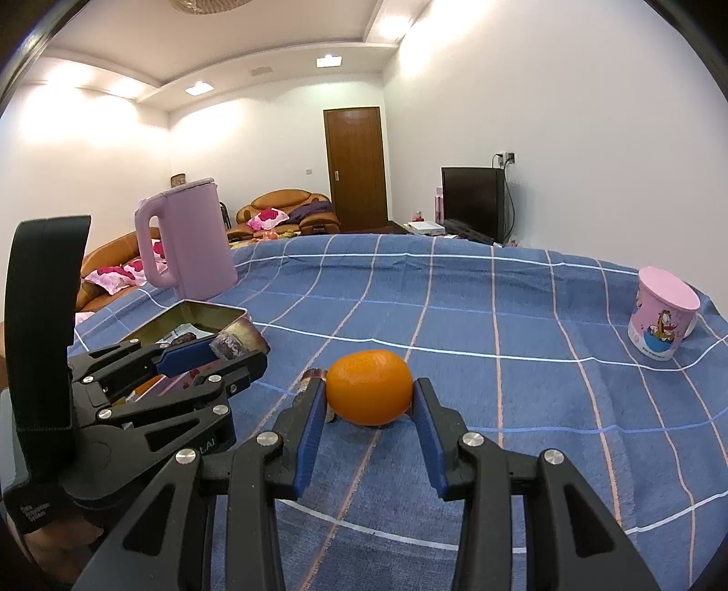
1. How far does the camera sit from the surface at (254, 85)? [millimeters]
About 3022 mm from the camera.
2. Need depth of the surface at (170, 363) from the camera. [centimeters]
The surface at (170, 363) sits about 14.0 cm away.
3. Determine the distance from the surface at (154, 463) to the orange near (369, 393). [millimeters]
It comes to 87 mm.
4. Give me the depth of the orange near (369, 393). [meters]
The depth is 0.108 m.
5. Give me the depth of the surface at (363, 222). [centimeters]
Looks like 439.5 cm.
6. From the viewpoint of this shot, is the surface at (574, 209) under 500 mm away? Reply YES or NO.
NO
